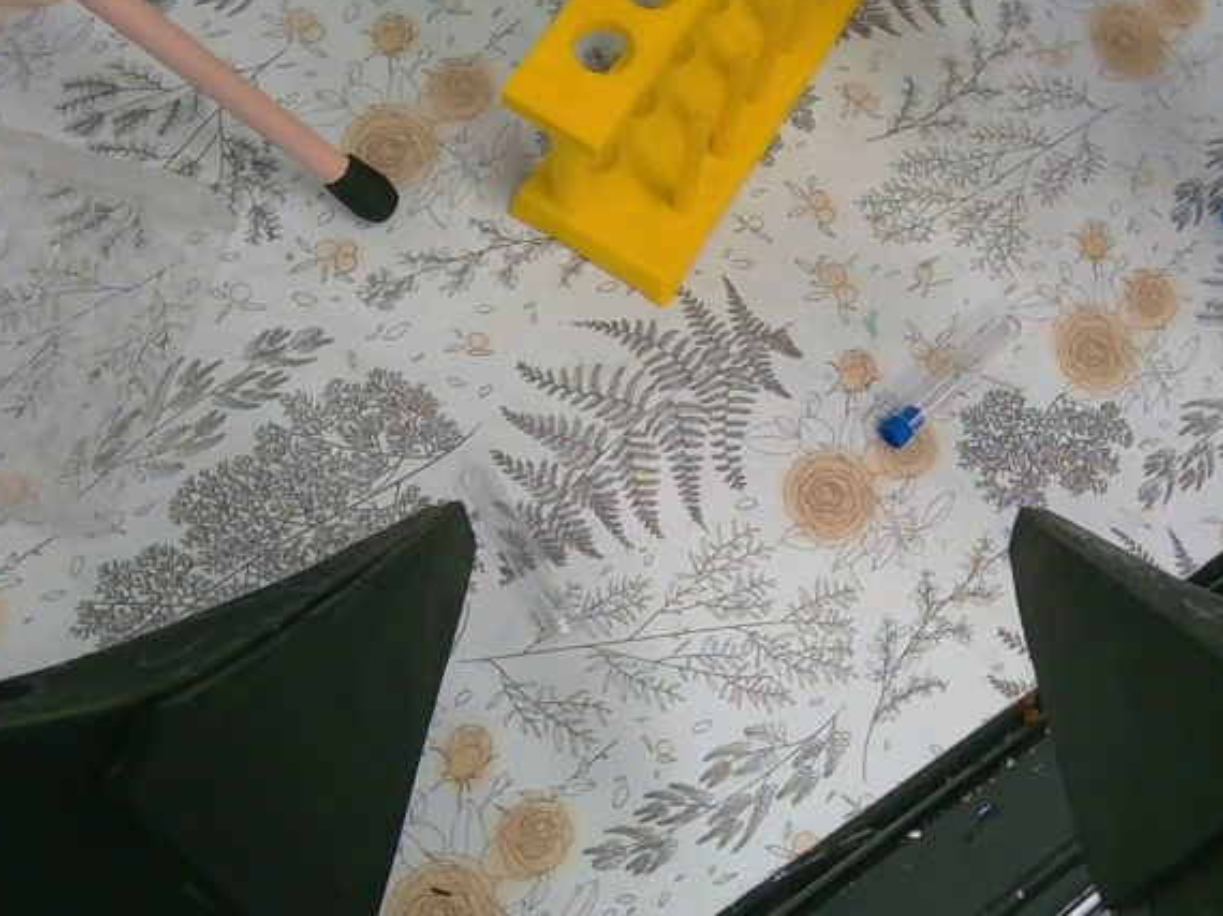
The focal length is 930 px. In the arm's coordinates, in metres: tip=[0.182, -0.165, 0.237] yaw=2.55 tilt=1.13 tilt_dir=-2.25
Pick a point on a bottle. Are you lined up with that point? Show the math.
Bottle: at (996, 337)
Where the gripper would land, going straight down: (641, 599)
Error right in the image ≈ 0.156 m
Error up in the image ≈ 0.117 m
Image right, in the arm's axes = (cos(yaw), sin(yaw)) = (cos(2.55), sin(2.55)) = (-0.830, 0.558)
Image up, in the arm's axes = (-sin(yaw), cos(yaw)) = (-0.558, -0.830)
Move = error right × image right + error up × image up = 0.156 × (-0.830, 0.558) + 0.117 × (-0.558, -0.830) = (-0.195, -0.010) m
Goal = tip + move = (0.182, -0.165) + (-0.195, -0.010) = (-0.013, -0.175) m
Length of the move = √((-0.195)² + (-0.010)²) = 0.195 m
Lined up (within 0.02 m)? 0.195 ≥ 0.02, so no
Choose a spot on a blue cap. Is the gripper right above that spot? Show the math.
Blue cap: at (902, 423)
Where the gripper would land, going straight down: (641, 599)
Error right in the image ≈ 0.107 m
Error up in the image ≈ 0.073 m
Image right, in the arm's axes = (cos(yaw), sin(yaw)) = (cos(2.55), sin(2.55)) = (-0.830, 0.558)
Image up, in the arm's axes = (-sin(yaw), cos(yaw)) = (-0.558, -0.830)
Move = error right × image right + error up × image up = 0.107 × (-0.830, 0.558) + 0.073 × (-0.558, -0.830) = (-0.130, -0.001) m
Goal = tip + move = (0.182, -0.165) + (-0.130, -0.001) = (0.052, -0.166) m
Length of the move = √((-0.130)² + (-0.001)²) = 0.130 m
Lined up (within 0.02 m)? 0.130 ≥ 0.02, so no
